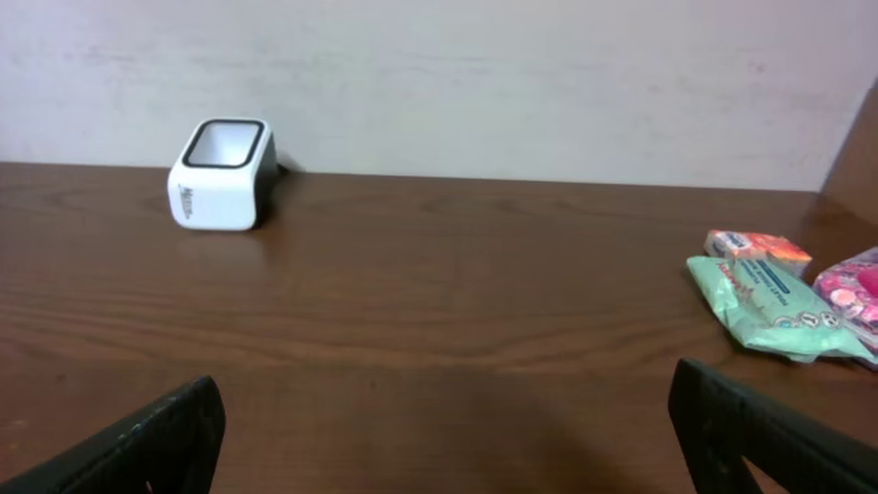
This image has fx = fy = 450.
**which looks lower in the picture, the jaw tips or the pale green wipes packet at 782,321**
the jaw tips

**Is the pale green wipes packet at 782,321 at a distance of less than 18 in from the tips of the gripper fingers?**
yes

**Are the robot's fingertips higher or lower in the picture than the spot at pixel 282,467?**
higher

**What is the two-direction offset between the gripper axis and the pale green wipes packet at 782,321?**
right by 10.0 in, down by 4.5 in

